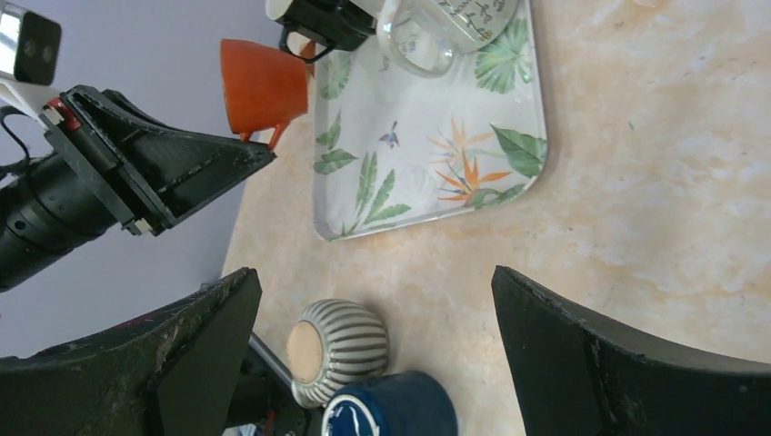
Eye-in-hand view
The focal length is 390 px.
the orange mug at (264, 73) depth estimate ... 257 millimeters
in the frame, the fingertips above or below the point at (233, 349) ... above
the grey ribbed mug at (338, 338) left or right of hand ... left
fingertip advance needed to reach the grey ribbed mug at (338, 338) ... 71 millimeters
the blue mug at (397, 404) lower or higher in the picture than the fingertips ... lower
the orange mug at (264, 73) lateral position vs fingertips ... 76 millimeters left
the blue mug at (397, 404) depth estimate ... 311 millimeters
